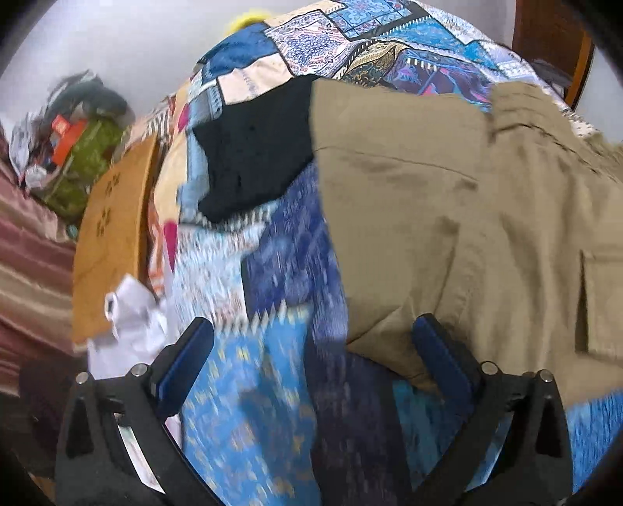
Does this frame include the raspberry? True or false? false
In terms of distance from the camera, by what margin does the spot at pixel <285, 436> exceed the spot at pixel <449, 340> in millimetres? about 47 mm
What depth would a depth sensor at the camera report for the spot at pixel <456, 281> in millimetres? about 102 mm
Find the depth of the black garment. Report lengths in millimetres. about 317 mm
